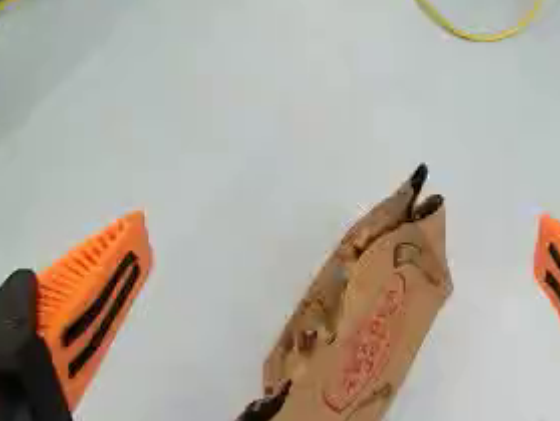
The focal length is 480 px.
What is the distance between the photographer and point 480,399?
0.759 m

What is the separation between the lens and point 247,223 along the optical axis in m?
0.871

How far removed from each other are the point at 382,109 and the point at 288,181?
22.5 cm

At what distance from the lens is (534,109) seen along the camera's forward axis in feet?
2.750

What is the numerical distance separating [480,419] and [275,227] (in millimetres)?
435

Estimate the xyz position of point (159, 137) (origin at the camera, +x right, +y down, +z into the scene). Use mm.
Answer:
(-223, -142, 931)

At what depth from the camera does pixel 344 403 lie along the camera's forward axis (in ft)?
2.070

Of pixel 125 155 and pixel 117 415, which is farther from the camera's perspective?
pixel 125 155

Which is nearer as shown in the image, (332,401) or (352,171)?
(332,401)

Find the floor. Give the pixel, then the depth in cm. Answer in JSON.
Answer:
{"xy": [225, 99], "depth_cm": 93.1}

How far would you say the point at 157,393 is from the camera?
0.833 metres

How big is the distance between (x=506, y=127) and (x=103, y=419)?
0.824 meters

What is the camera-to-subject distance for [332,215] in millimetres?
852

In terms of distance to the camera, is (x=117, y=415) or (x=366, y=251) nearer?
(x=366, y=251)

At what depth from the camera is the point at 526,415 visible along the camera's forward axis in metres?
0.746

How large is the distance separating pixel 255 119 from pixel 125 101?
10.26 inches

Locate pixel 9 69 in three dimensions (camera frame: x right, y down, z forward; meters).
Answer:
(-0.543, -0.291, 1.011)

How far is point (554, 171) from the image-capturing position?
0.810 metres
